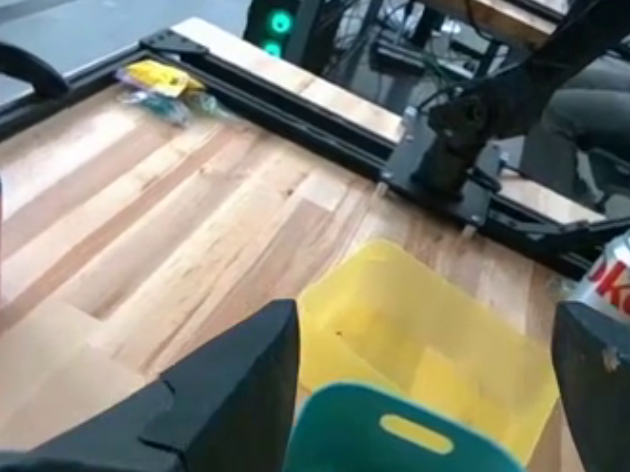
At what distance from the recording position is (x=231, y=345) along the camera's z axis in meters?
0.086

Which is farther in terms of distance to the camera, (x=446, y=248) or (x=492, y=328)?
(x=446, y=248)

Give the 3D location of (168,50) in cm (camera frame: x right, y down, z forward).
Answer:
(-17.1, -21.9, 74.3)

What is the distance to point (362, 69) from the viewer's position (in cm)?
275.8

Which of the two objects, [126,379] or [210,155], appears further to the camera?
[210,155]

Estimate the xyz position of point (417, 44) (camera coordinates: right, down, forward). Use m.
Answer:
(0.483, -0.892, 2.828)

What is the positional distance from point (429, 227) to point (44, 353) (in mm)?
398

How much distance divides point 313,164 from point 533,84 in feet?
0.825

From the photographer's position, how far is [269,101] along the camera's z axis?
0.753 m

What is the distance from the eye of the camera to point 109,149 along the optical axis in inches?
23.70

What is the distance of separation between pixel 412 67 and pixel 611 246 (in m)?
2.324

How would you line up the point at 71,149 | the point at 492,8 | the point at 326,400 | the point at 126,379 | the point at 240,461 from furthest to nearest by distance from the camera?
the point at 492,8
the point at 71,149
the point at 126,379
the point at 326,400
the point at 240,461

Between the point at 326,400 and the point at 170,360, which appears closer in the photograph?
the point at 326,400

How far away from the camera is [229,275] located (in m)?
0.525

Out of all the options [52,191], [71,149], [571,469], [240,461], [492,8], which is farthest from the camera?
[492,8]

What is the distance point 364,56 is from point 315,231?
2318 millimetres

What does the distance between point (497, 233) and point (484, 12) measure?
1038mm

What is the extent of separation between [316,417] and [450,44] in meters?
2.936

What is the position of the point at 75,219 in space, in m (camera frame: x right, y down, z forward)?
(-0.192, -0.013, 0.521)

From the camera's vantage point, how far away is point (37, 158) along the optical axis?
562 millimetres

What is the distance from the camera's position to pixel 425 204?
2.211 feet

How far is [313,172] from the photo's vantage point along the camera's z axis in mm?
682

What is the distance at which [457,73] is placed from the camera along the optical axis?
9.230 feet
